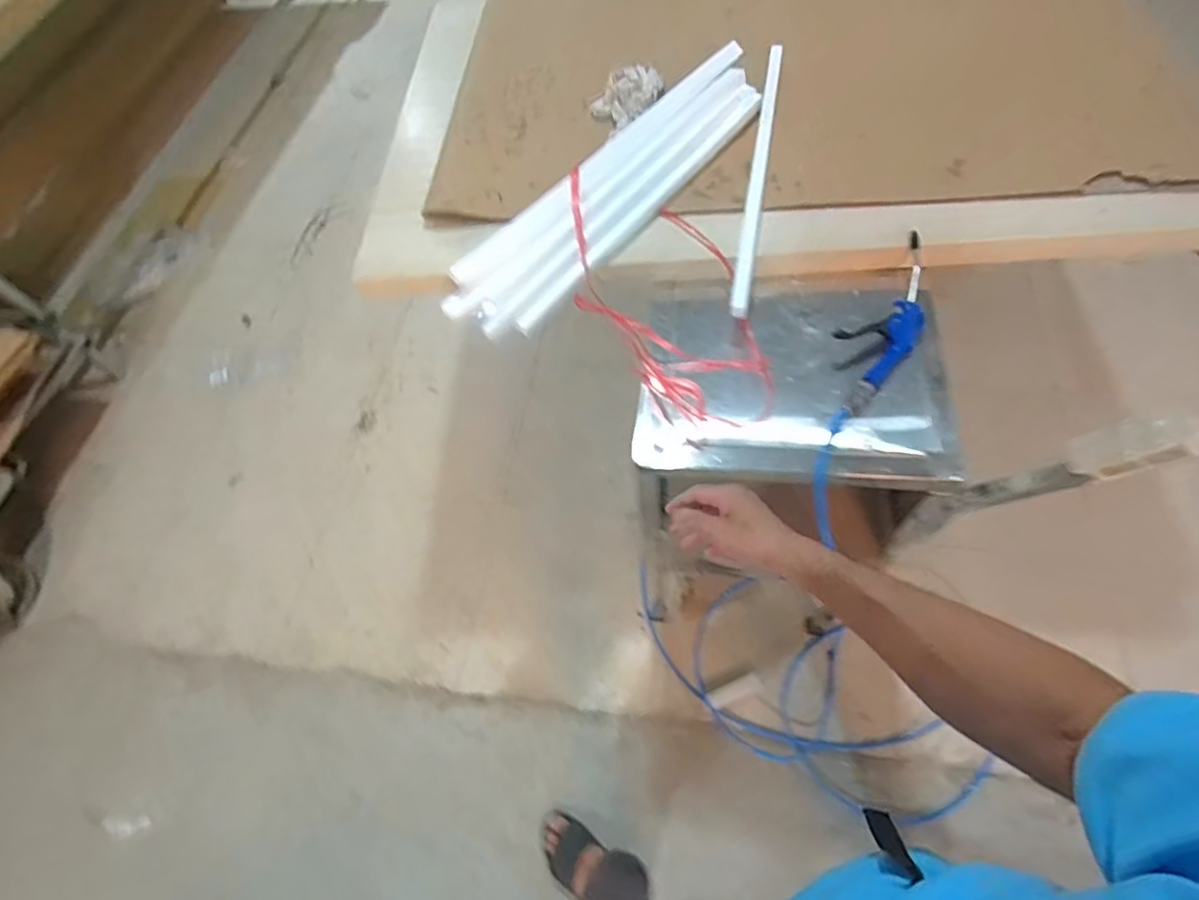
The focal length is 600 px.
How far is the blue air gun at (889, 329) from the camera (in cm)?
81.1
